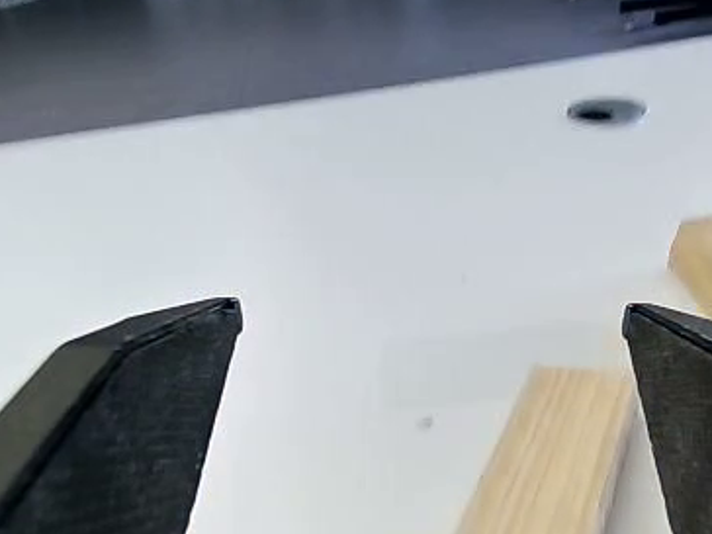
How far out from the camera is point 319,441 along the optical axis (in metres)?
0.22

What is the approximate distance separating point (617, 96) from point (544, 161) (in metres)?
0.12

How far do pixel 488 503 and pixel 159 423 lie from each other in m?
0.12

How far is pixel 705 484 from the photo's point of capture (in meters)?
0.07

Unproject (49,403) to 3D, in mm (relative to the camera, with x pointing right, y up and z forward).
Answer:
(-31, -14, 66)

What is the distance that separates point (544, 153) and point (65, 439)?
0.37 meters

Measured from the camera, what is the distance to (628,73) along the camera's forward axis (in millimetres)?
475

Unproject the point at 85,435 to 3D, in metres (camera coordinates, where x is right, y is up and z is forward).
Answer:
(-0.027, -0.017, 0.065)

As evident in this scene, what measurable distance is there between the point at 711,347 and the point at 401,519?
0.465 ft

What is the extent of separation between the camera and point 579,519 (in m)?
0.16

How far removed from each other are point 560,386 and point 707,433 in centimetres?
13.7

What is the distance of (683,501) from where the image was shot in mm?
75

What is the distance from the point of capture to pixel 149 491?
75mm

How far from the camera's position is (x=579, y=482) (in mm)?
166

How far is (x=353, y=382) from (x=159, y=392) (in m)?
0.17

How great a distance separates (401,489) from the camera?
0.645 feet

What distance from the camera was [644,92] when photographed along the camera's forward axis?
0.44m

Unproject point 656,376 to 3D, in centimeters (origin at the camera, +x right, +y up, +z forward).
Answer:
(4.5, -1.6, 8.3)
